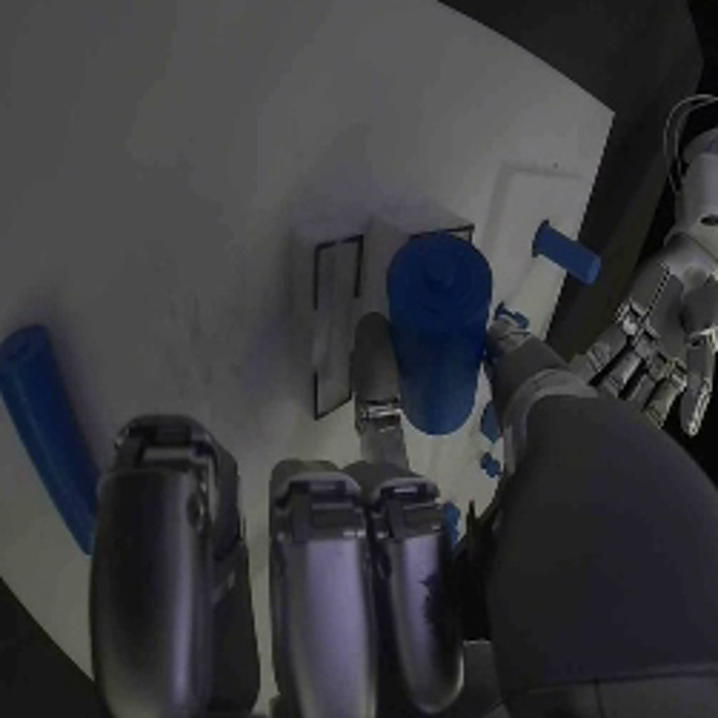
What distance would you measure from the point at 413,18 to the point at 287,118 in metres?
0.05

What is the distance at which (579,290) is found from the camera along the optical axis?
1.204ft

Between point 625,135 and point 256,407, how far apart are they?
1.206ft

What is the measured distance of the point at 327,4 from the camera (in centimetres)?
9.6

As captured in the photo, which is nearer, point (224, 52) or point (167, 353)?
point (224, 52)

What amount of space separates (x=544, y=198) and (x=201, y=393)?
0.21 meters

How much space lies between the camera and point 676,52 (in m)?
0.30

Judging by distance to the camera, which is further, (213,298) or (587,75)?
(587,75)

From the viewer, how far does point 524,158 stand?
190 mm

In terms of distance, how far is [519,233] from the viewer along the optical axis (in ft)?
0.69

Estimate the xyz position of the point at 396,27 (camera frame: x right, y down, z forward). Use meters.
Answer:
(0.007, -0.087, 0.112)

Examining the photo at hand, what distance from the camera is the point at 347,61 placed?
10.8 centimetres

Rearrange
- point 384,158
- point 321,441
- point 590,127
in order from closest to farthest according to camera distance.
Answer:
point 384,158 < point 321,441 < point 590,127

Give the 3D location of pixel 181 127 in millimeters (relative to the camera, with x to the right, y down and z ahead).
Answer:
(-45, -45, 87)

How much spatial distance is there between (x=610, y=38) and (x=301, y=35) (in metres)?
0.24

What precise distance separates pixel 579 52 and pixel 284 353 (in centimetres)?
21.7

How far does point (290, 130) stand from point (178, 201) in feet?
0.11

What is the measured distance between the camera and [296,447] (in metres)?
0.16

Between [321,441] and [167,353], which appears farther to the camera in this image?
[321,441]

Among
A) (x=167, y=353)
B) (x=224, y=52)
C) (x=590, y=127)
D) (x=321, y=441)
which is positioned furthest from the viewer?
(x=590, y=127)

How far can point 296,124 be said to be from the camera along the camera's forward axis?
107 millimetres

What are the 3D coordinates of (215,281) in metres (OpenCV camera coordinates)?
(-0.042, -0.018, 0.110)

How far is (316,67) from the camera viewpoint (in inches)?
4.05
